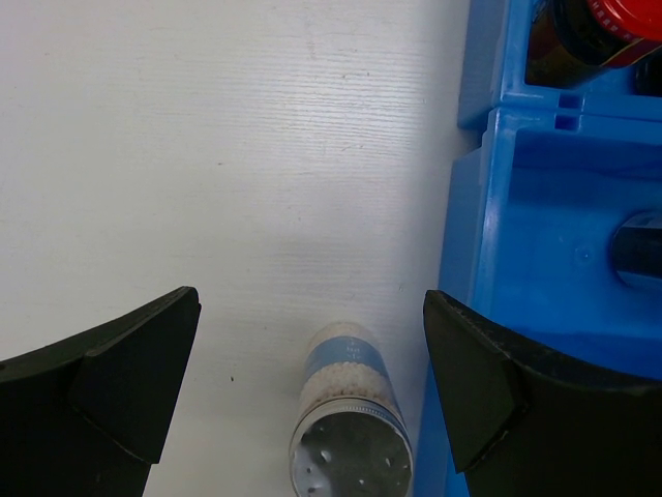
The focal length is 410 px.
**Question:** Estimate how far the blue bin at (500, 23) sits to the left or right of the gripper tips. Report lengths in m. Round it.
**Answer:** right by 0.10

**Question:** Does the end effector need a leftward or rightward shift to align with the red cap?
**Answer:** right

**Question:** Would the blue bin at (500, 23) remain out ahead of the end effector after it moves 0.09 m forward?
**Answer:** yes

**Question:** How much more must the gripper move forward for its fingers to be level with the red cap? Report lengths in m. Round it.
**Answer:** 0.11

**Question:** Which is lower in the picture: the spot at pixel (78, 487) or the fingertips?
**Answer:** the spot at pixel (78, 487)

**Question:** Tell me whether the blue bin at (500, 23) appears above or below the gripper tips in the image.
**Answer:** above

